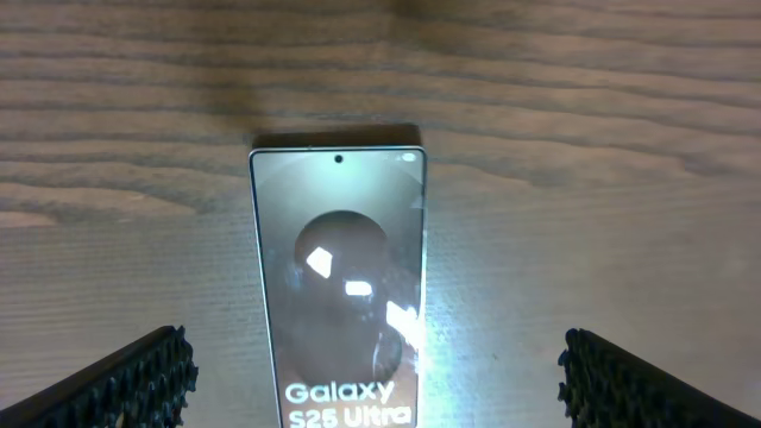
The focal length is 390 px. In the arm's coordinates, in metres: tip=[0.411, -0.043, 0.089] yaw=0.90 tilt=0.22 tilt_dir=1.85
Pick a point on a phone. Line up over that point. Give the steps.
Phone: pixel (339, 195)
Where the gripper would land: (358, 234)
Gap right in the picture ≈ -0.008 m
Gap up in the picture ≈ 0.019 m
Picture right, in the arm's axes = (cos(yaw), sin(yaw)) = (cos(0.90), sin(0.90)) = (0.622, 0.783)
Picture up, in the arm's axes = (-sin(yaw), cos(yaw)) = (-0.783, 0.622)
Move = gap right · picture right + gap up · picture up = -0.008 · (0.622, 0.783) + 0.019 · (-0.783, 0.622) = (-0.020, 0.006) m
New position = tip + move = (0.411, -0.043) + (-0.020, 0.006) = (0.391, -0.037) m
Distance to move = √((-0.020)² + 0.006²) = 0.021 m
Lined up already (within 0.02 m)? 0.021 ≥ 0.02, so no
